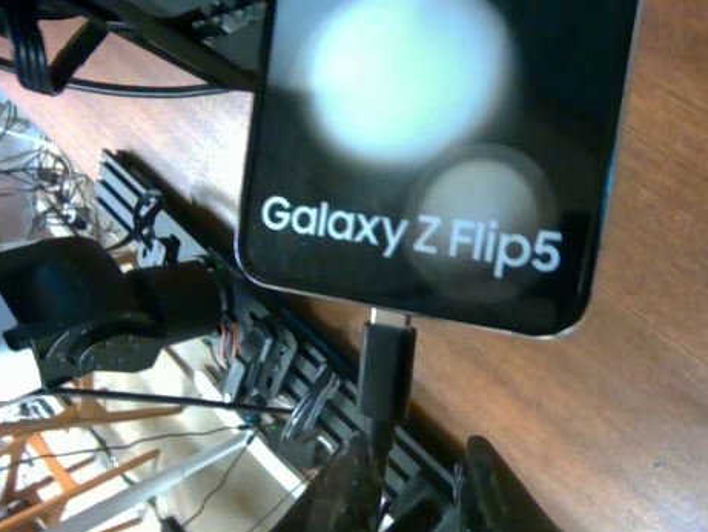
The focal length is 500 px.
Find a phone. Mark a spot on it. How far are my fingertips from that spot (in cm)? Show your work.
Where the fingertips would meet: at (419, 458), depth ~ 9.5 cm
Phone: at (430, 162), depth ~ 8.9 cm
Ahead = object depth - fingertip depth = 8.9 - 9.5 = -0.6 cm
Right of the fingertips ~ 0.2 cm
Down from the fingertips ~ -5.5 cm
Distance = sqrt(ahead**2 + right**2 + down**2) = sqrt((-0.6)**2 + 0.2**2 + (-5.5)**2) = 5.5 cm
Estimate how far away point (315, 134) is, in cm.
9.5
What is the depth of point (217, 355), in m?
0.416
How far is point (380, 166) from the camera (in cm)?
9.2
